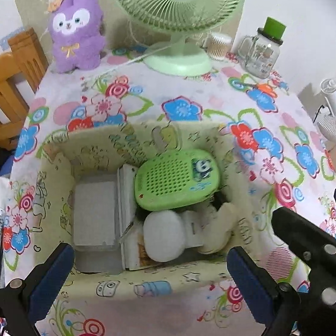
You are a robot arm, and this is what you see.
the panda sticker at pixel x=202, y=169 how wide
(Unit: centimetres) Close to 2.0cm.
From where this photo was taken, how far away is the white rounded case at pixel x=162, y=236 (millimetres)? 179mm or so.
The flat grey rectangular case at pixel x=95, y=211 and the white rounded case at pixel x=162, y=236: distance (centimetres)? Somewhere around 8.4cm.
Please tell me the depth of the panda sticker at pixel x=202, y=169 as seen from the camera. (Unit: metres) Approximately 0.186m.
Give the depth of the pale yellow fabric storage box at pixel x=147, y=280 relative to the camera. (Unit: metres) The pale yellow fabric storage box at pixel x=147, y=280 sits about 0.138m away.
